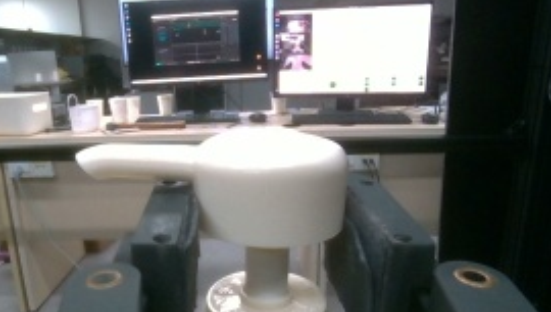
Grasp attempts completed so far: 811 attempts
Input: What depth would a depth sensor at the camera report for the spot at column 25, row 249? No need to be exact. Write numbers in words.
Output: five feet
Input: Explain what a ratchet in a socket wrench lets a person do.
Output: It lets them keep turning a fastener one way by swinging the handle back and forth without lifting the wrench off.
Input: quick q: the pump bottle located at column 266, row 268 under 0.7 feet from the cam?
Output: yes
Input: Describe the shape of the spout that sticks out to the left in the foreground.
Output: It is long and narrow, with a rounded tip.
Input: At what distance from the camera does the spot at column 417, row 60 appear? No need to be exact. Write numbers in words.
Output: six feet
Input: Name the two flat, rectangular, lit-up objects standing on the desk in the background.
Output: Computer monitors
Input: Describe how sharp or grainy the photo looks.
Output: The photo is rather soft and grainy, with little fine detail.
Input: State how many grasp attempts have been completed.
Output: 811 attempts
